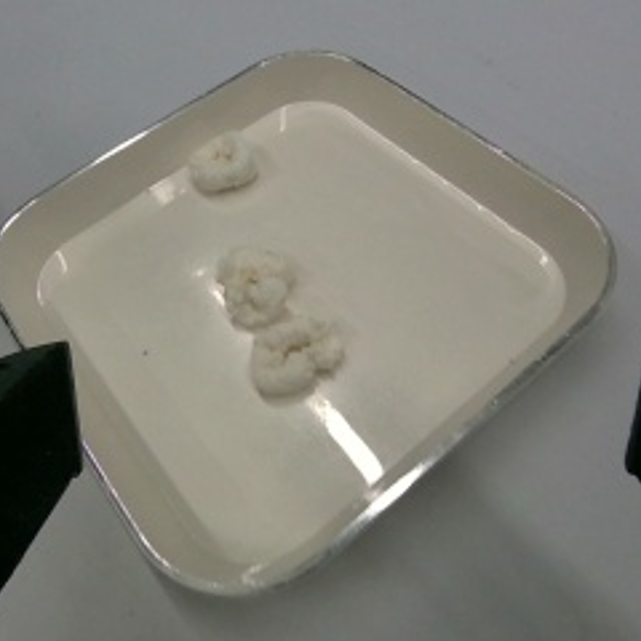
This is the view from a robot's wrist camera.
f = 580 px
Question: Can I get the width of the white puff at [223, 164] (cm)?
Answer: 2.3

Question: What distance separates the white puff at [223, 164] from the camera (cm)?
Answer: 20.4

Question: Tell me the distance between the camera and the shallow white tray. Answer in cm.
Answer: 18.3

